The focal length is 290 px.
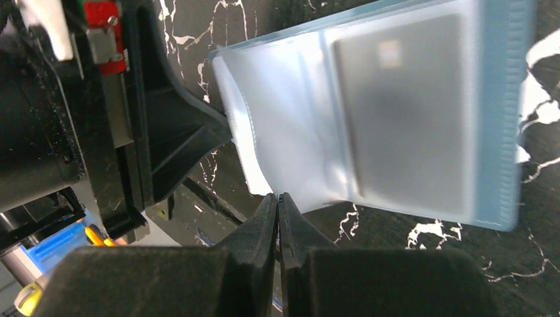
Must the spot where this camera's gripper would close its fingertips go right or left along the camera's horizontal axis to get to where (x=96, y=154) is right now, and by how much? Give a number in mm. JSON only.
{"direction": "left", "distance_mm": 59}

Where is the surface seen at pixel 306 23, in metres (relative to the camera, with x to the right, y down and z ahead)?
(0.013, -0.069, 0.142)

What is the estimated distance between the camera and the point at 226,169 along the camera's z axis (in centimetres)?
24.1

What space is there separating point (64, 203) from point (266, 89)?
10.65 inches

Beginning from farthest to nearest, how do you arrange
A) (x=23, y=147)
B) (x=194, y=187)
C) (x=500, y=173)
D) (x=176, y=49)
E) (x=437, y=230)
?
1. (x=194, y=187)
2. (x=176, y=49)
3. (x=437, y=230)
4. (x=500, y=173)
5. (x=23, y=147)

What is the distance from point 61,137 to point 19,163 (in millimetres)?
13

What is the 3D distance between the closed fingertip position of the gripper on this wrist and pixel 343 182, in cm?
4.8

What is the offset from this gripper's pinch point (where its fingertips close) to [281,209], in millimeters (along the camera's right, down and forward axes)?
(2, 1, -30)

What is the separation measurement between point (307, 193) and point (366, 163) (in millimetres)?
44

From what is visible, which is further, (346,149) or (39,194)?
(346,149)

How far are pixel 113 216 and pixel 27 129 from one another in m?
0.04

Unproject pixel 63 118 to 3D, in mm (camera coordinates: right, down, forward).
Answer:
(-66, -13, 86)

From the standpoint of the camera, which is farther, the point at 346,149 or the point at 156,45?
the point at 346,149

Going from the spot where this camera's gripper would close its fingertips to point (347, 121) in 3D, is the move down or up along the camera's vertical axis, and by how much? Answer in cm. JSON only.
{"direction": "up", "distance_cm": 4.1}

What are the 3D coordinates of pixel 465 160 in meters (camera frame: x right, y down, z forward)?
(0.085, -0.001, 0.131)

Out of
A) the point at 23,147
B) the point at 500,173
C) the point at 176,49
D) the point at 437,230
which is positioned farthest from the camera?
the point at 176,49

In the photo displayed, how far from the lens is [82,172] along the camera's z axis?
9.9 centimetres

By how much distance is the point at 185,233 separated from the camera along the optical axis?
14.18 inches

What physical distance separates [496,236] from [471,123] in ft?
0.20

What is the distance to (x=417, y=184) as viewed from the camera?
15.0cm

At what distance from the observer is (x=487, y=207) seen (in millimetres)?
135

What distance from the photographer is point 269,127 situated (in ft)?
0.57

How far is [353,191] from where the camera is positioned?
176 millimetres

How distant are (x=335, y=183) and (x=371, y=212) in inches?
1.13

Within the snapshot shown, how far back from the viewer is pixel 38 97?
3.38 inches

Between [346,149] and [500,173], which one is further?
[346,149]

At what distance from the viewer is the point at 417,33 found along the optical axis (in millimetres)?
118
